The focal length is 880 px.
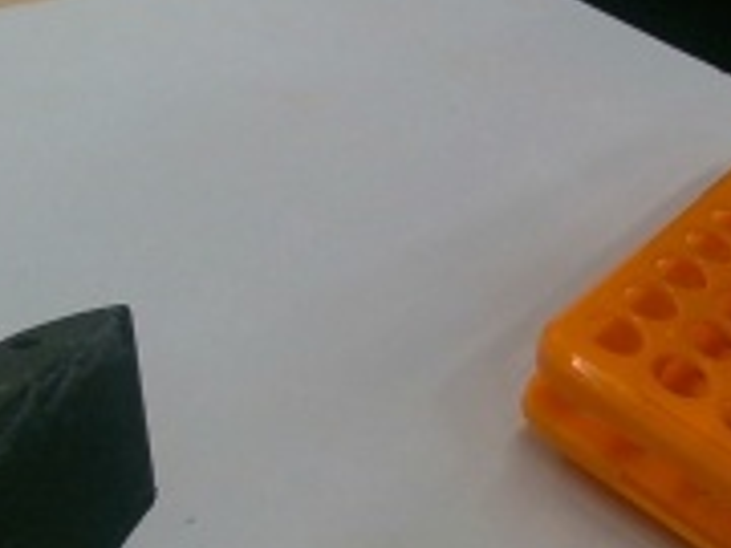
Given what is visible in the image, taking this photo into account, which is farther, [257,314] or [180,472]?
[257,314]

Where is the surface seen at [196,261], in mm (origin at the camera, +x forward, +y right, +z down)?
(331, -59, -4)

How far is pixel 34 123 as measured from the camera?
385mm

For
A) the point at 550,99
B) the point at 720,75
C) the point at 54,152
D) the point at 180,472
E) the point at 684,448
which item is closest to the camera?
the point at 684,448

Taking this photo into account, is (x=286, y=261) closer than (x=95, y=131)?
Yes

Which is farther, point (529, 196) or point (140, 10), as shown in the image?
point (140, 10)

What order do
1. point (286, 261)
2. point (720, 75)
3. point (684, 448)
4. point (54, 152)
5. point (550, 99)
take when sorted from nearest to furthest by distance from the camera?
point (684, 448) → point (286, 261) → point (54, 152) → point (550, 99) → point (720, 75)

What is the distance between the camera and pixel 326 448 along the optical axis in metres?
0.27

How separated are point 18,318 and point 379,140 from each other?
179mm

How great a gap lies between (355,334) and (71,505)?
9.13 inches

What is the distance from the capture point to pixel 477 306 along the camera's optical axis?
329 millimetres

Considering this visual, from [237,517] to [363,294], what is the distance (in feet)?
0.34

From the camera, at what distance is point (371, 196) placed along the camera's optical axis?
1.233 ft

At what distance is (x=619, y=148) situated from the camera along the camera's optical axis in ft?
1.42

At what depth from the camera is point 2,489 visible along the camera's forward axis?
0.07 meters

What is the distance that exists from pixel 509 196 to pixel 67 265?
182 millimetres

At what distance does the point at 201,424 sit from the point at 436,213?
0.14 m

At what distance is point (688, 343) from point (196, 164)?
0.706 feet

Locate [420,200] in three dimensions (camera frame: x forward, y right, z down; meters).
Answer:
(0.377, 0.024, -0.031)

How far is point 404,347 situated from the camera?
308mm

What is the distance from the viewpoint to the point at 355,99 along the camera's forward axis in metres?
0.43

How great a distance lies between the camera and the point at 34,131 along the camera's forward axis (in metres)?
0.38

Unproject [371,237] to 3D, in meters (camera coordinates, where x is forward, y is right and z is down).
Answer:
(0.353, 0.003, -0.014)
